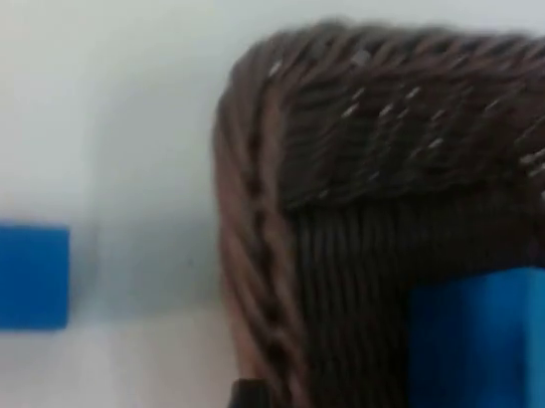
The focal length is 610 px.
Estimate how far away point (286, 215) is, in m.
0.221
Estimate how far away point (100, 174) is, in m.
0.214
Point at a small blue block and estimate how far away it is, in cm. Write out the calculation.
Pixel: (12, 268)
Edges: (8, 329), (12, 225)
Apparent size = sqrt((12 - 8)**2 + (329 - 225)**2) = 104 px
True size ~ 2.9 cm
Distance from the camera = focal length * true size / apparent size = 610 * 2.9 / 104 = 17.0 cm
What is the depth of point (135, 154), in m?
0.220
